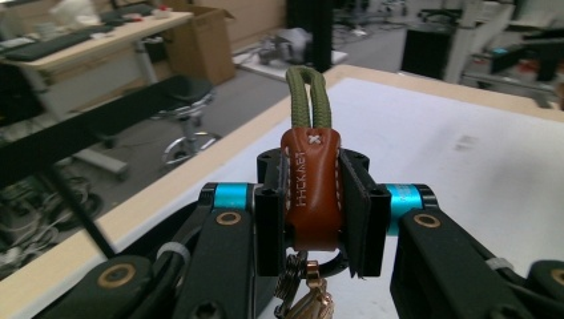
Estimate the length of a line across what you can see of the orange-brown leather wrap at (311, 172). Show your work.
Actual span ≈ 4.4 cm
Edges: (309, 128), (315, 249)
Span in the image = √((315 - 309)² + (249 - 128)²) = 121 px
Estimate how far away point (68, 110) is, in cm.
158.2
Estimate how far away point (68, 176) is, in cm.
157.4
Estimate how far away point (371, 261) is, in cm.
7.9
